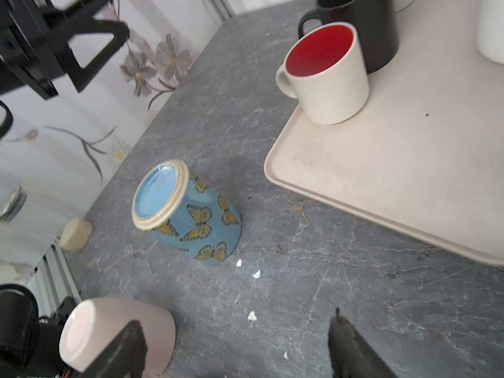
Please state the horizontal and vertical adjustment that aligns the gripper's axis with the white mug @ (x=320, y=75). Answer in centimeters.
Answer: 9.6 to the right, then 5.3 up
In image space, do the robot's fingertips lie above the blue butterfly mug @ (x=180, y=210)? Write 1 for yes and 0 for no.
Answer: 0
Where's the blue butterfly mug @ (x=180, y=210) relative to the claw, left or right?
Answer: left
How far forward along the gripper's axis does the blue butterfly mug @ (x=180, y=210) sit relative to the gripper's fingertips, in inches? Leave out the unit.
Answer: 6.8
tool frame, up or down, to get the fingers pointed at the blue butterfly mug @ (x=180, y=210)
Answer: down
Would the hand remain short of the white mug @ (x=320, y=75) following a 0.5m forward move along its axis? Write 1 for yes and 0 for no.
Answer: 0
